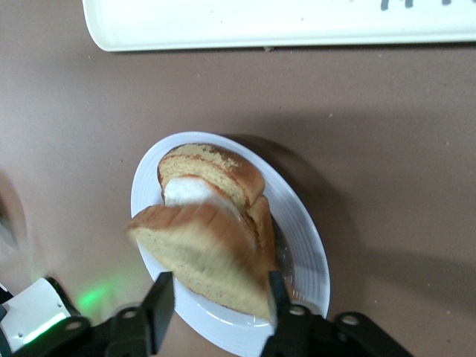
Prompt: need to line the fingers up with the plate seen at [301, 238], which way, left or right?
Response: right

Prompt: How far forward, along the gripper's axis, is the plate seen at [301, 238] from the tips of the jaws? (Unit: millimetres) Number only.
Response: 40

